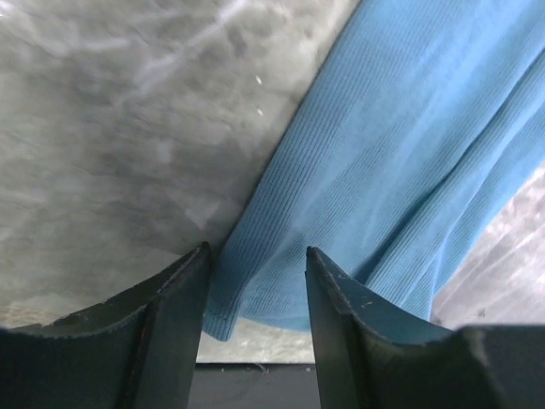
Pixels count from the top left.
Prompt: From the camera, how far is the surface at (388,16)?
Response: about 4.9 inches

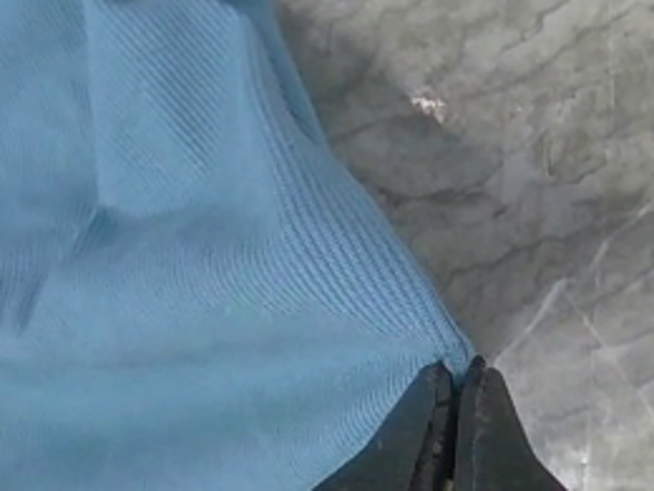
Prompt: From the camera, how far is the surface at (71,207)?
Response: about 10.7 inches

